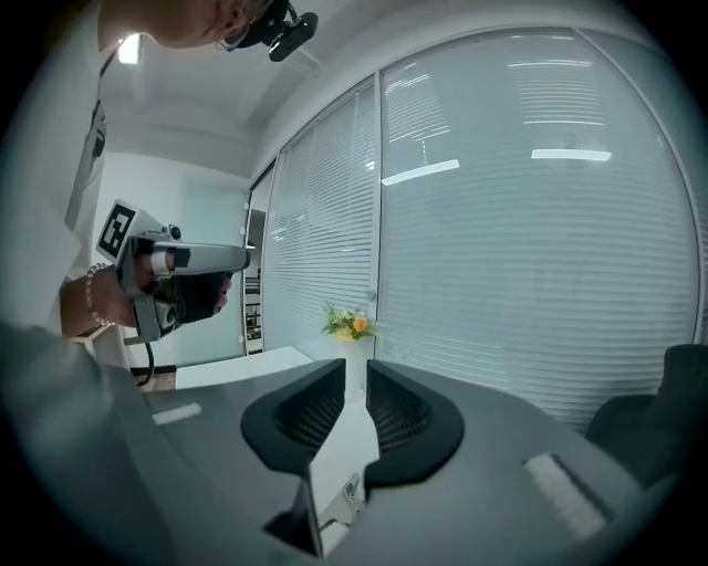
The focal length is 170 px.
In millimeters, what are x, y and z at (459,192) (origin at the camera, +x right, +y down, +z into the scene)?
(293, -242, 393)

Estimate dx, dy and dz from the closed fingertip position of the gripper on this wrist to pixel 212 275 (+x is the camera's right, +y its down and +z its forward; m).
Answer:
(-0.148, -0.057, 0.044)

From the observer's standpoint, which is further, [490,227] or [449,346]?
[449,346]

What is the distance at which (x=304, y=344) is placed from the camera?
0.85 m

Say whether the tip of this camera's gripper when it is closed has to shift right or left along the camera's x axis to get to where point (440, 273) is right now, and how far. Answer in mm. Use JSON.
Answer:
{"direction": "right", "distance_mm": 243}

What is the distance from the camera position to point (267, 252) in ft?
4.14

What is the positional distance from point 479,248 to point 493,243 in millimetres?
38

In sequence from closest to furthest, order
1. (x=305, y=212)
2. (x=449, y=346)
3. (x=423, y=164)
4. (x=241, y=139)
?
(x=449, y=346) → (x=423, y=164) → (x=305, y=212) → (x=241, y=139)

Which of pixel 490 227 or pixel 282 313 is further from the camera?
pixel 282 313

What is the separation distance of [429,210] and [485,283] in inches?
10.15

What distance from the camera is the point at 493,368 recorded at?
32.0 centimetres

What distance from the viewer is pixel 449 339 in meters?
0.41

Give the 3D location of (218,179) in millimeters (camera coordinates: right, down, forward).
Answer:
(-1779, -1300, 1621)

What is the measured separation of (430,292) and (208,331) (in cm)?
234.7

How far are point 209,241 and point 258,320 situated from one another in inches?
52.85

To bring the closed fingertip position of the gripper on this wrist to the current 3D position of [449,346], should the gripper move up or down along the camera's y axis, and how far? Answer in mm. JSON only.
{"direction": "down", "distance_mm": 132}

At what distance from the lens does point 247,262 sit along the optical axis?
16.4 cm

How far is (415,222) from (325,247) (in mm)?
430

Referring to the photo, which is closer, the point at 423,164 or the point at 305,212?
the point at 423,164

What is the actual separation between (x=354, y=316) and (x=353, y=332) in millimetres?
51

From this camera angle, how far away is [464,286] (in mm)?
387

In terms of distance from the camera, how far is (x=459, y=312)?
39.2 cm

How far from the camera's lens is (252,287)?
232.0 centimetres

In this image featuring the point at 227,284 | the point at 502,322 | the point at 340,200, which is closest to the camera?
the point at 227,284

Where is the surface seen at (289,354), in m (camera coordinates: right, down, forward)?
(-0.359, 0.412, 0.834)

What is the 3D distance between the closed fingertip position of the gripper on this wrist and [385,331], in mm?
462

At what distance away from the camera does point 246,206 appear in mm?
1934
